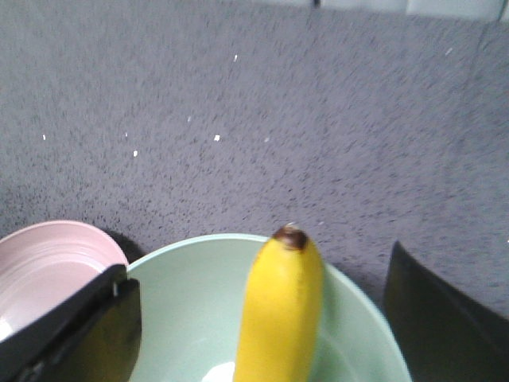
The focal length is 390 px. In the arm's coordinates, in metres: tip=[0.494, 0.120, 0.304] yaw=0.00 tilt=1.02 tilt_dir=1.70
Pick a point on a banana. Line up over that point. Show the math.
Banana: pixel (281, 309)
Spot straight below the gripper: (305, 366)
Offset right in the image ≈ -0.006 m
Offset up in the image ≈ 0.020 m
Image right, in the arm's axes = (cos(yaw), sin(yaw)) = (cos(0.00), sin(0.00)) = (1.000, 0.000)
Image up, in the arm's axes = (-sin(yaw), cos(yaw)) = (0.000, 1.000)
Move = offset right × image right + offset up × image up = -0.006 × (1.000, 0.000) + 0.020 × (0.000, 1.000) = (-0.006, 0.020) m
Target = tip + move = (0.494, 0.120) + (-0.006, 0.020) = (0.488, 0.140) m
Length of the move = √((-0.006)² + 0.020²) = 0.021 m
Already lined up (within 0.02 m)? 0.021 ≥ 0.02, so no
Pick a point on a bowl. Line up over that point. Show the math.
Bowl: pixel (193, 278)
Spot straight below the gripper: (305, 366)
Offset right in the image ≈ -0.067 m
Offset up in the image ≈ 0.057 m
Image right, in the arm's axes = (cos(yaw), sin(yaw)) = (cos(0.00), sin(0.00)) = (1.000, 0.000)
Image up, in the arm's axes = (-sin(yaw), cos(yaw)) = (0.000, 1.000)
Move = offset right × image right + offset up × image up = -0.067 × (1.000, 0.000) + 0.057 × (0.000, 1.000) = (-0.067, 0.057) m
Target = tip + move = (0.494, 0.120) + (-0.067, 0.057) = (0.427, 0.177) m
Length of the move = √((-0.067)² + 0.057²) = 0.088 m
Already lined up (within 0.02 m)? 0.088 ≥ 0.02, so no
